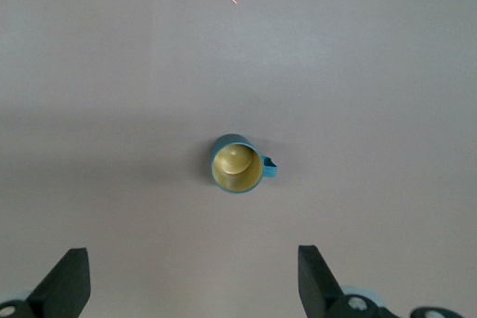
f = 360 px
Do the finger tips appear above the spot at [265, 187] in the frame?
no
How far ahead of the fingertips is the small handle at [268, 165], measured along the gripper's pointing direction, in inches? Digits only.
16.4
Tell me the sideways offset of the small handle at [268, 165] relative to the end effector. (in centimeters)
9.9 to the right
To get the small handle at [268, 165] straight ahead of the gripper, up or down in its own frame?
down
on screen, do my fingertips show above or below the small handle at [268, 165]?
below
